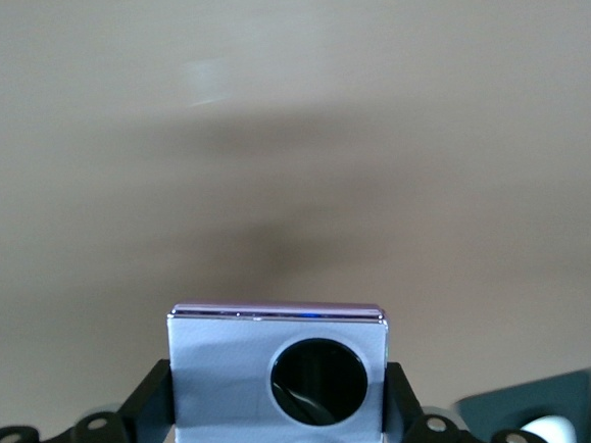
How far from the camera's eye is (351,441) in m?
0.127

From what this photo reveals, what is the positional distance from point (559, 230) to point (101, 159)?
0.404m

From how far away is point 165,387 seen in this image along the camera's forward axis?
140 mm

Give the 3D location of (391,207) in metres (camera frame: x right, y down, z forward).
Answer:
(0.083, -0.012, 0.341)

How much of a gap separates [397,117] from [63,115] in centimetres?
25.4

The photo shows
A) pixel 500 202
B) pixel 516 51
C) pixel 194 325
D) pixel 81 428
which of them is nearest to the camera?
pixel 81 428

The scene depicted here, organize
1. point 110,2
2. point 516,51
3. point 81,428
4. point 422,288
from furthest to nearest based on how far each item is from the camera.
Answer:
point 422,288 > point 516,51 > point 110,2 > point 81,428

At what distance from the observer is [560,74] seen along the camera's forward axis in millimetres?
310

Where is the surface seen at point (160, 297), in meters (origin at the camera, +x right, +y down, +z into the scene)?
(-0.121, 0.068, 0.356)

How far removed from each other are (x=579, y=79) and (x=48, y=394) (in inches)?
21.72

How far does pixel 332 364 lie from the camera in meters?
0.123

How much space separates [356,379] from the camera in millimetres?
123

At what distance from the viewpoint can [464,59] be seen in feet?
0.987

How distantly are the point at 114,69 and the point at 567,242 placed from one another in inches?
16.36

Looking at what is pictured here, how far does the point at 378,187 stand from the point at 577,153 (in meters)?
0.177

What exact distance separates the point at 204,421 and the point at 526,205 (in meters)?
0.333

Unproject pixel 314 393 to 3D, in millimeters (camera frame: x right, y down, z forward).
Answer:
(6, 55, 125)

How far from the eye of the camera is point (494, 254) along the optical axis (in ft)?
1.197

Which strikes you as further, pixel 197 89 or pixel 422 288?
pixel 422 288

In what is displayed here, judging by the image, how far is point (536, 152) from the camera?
332 mm

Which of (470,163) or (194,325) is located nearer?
(194,325)

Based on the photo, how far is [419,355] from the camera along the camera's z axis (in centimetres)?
40.0

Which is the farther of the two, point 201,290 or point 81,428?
point 201,290
